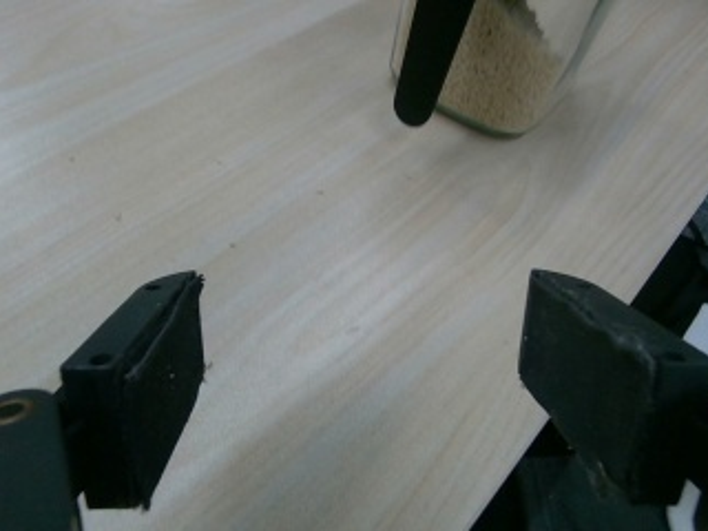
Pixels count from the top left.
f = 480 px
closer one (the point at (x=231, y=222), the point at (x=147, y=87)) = point at (x=231, y=222)
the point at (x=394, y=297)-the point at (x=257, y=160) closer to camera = point at (x=394, y=297)
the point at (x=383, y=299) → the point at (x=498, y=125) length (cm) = 9.5
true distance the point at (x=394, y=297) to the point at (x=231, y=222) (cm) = 6.4
